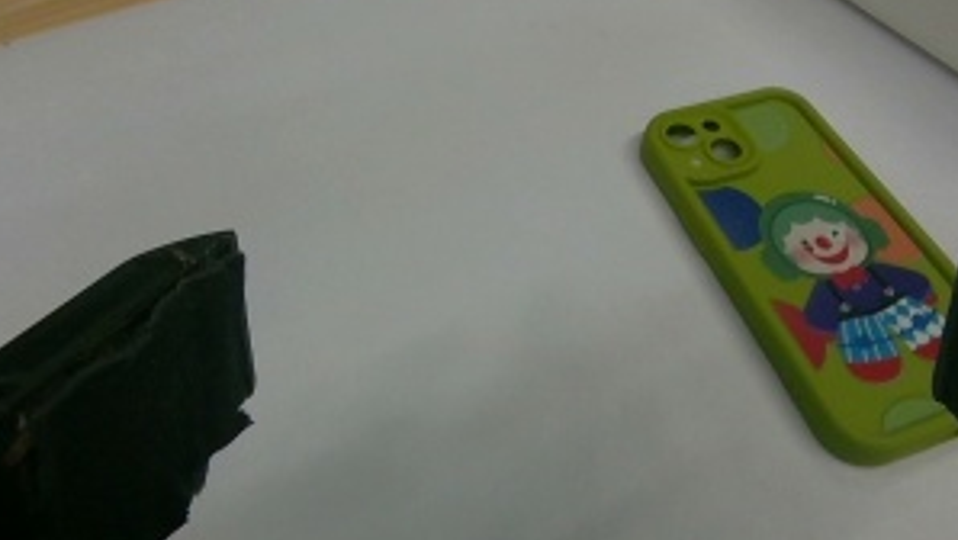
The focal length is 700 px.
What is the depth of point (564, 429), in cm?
21.6
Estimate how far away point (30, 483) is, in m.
0.055
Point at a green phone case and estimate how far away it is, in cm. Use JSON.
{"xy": [827, 261], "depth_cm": 24.3}
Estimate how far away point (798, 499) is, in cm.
20.5
